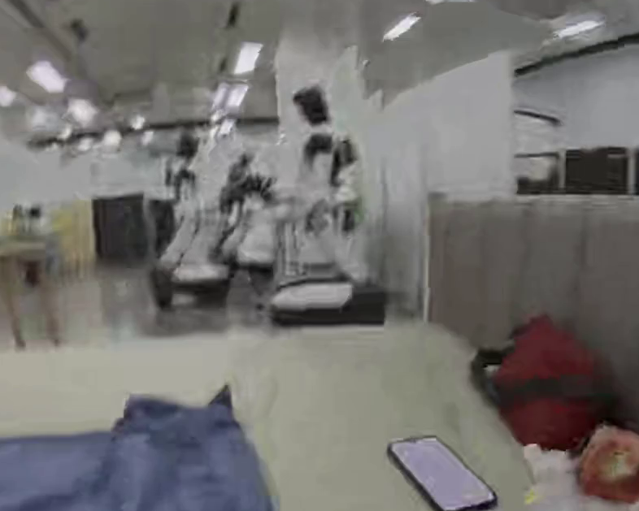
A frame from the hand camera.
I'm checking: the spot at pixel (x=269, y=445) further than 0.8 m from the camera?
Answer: No.
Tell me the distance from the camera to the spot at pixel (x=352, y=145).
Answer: 2.76 m.
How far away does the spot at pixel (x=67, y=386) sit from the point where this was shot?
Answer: 0.80 m.
